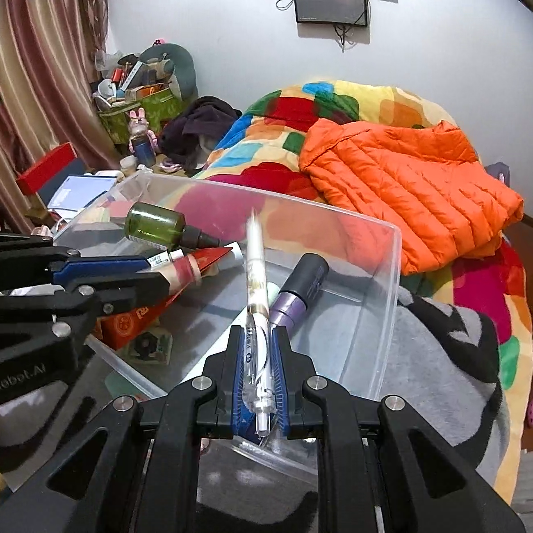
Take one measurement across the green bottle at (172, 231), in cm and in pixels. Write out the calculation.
True size ≈ 3.7 cm
Edges: (167, 250), (179, 212)
Size in pixels = √((179 - 167)² + (250 - 212)²) = 40 px
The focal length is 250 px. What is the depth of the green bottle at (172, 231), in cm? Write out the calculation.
Depth = focal length · true size / size in pixels = 250 · 3.7 / 40 = 23.1 cm
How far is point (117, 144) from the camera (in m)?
1.549
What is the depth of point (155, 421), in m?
0.064
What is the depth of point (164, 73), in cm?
123.8
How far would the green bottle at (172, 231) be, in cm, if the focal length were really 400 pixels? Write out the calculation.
Depth = focal length · true size / size in pixels = 400 · 3.7 / 40 = 37.0 cm
